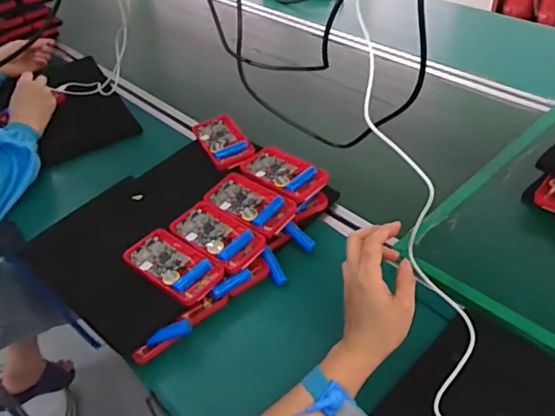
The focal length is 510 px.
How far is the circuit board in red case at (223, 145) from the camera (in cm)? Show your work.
Edge pixels: (208, 119), (240, 164)
True size ~ 8.4 cm
Size in pixels = sqrt((240 - 208)**2 + (164 - 119)**2) = 55 px
Depth = focal length * true size / size in pixels = 510 * 8.4 / 55 = 77.9 cm
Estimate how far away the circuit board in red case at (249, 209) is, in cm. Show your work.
Edge pixels: (218, 182), (287, 224)
True size ~ 10.5 cm
Size in pixels = sqrt((287 - 218)**2 + (224 - 182)**2) = 81 px
Depth = focal length * true size / size in pixels = 510 * 10.5 / 81 = 66.1 cm
